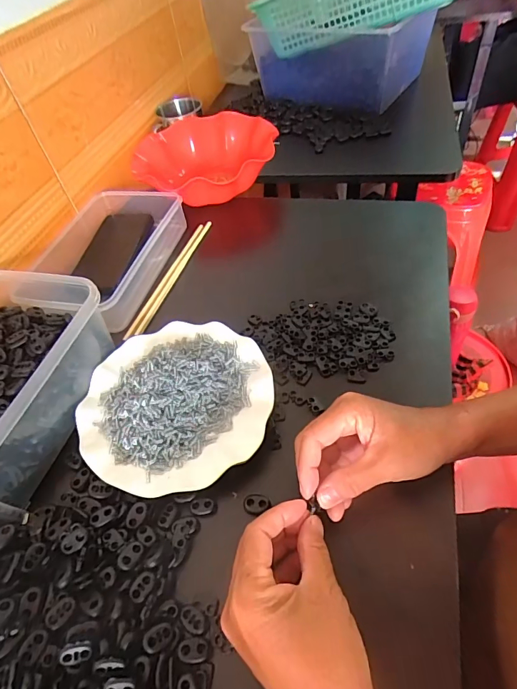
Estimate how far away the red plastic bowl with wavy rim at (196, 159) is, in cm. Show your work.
Endpoints: (131, 171), (275, 147)
Actual size ~ 23.7 cm
Apparent size = sqrt((275 - 131)**2 + (171 - 147)**2) = 146 px
Focal length ~ 410 px
Depth = focal length * actual size / apparent size = 410 * 23.7 / 146 = 66.6 cm
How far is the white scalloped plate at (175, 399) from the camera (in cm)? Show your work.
Endpoints: (76, 409), (272, 409)
Actual size ~ 18.7 cm
Apparent size = 272 - 76 = 196 px
Depth = focal length * actual size / apparent size = 410 * 18.7 / 196 = 39.1 cm
